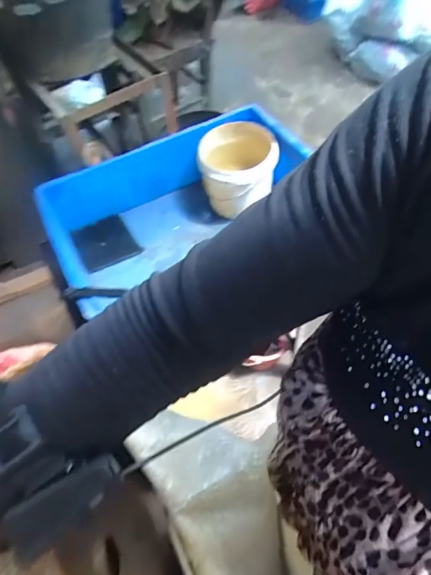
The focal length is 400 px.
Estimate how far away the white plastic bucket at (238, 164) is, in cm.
88.7
